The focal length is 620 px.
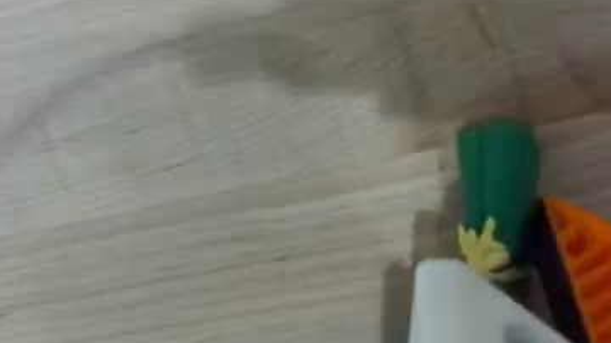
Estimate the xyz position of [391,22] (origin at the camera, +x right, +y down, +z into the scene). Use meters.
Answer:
(0.028, -0.048, 0.199)

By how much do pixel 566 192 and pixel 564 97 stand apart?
0.031 metres

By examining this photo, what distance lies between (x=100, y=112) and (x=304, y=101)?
0.223 feet

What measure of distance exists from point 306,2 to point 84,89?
7.9 cm

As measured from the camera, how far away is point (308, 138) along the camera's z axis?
20.7cm

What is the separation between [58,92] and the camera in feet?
0.717

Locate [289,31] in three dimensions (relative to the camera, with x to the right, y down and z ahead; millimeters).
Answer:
(-5, -45, 204)

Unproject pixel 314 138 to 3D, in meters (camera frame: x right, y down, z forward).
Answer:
(0.004, -0.011, 0.206)

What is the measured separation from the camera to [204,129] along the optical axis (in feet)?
0.695

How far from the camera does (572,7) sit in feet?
0.621

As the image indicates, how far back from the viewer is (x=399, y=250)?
20.5 cm

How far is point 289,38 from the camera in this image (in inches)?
8.05

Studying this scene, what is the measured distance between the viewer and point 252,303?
8.47 inches

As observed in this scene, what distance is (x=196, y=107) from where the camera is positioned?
0.694ft

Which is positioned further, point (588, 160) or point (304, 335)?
point (304, 335)

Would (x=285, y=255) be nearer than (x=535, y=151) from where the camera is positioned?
No

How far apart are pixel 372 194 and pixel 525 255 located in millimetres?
53

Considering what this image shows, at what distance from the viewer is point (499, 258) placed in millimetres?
185

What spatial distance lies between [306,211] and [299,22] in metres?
0.062

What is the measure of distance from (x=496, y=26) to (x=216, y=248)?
0.118 meters
